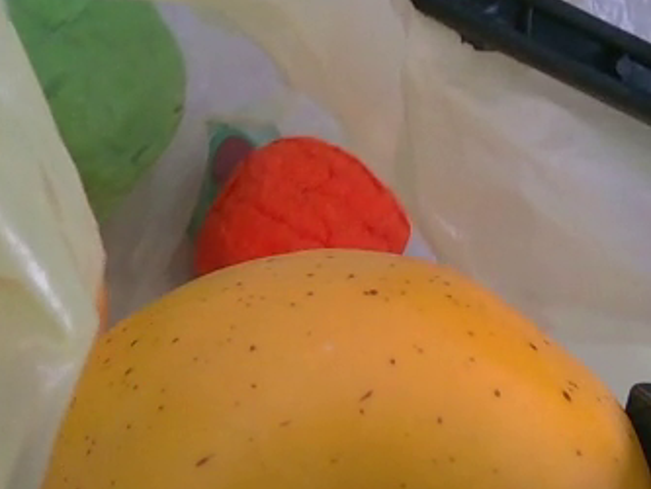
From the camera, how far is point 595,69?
11.1cm

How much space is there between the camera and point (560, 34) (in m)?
0.111

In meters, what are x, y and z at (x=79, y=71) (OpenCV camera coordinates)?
(-0.056, -0.039, 0.170)

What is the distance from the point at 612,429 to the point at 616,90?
5.2 centimetres

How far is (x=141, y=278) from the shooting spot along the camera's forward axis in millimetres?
227

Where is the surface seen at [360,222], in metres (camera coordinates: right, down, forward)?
(0.010, -0.006, 0.211)

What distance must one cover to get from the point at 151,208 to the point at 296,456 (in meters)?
0.174

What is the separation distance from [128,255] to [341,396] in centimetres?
16.2

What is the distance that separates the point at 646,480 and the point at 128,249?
17.2cm

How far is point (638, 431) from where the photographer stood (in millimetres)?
88

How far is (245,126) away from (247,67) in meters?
0.025

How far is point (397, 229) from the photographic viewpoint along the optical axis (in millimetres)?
215

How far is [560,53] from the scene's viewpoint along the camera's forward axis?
0.363 feet

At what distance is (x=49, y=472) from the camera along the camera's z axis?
0.260 ft

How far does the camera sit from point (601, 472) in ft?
0.255

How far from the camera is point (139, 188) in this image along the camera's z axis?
0.236 metres

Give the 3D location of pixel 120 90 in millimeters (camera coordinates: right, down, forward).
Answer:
(-48, -36, 176)
